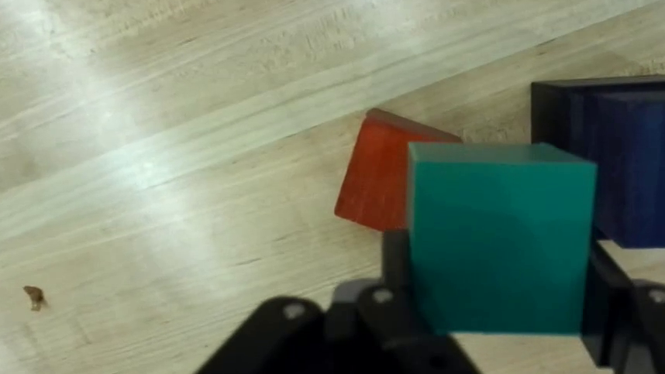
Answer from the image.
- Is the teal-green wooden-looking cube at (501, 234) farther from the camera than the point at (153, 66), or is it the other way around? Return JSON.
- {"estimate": "point at (153, 66)"}
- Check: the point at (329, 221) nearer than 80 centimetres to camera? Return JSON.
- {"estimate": true}
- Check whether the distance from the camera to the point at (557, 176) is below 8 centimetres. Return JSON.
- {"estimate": false}
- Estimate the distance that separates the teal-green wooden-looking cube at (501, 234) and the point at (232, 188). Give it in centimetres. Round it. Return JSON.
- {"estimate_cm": 22}
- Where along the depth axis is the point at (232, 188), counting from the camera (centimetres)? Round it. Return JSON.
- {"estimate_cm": 34}
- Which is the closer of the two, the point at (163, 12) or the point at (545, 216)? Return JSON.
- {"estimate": "point at (545, 216)"}
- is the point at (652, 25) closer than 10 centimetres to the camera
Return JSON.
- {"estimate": false}
